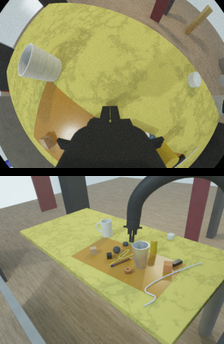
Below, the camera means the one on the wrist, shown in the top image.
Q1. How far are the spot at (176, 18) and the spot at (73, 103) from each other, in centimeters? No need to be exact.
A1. about 199 cm

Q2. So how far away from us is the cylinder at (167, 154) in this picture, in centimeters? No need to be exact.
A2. about 9 cm

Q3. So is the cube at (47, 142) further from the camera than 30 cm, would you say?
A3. no

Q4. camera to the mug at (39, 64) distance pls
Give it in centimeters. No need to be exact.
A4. about 11 cm

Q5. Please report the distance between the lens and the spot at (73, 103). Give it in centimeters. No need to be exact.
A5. about 17 cm

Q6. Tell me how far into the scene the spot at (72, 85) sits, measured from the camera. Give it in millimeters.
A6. about 172 mm

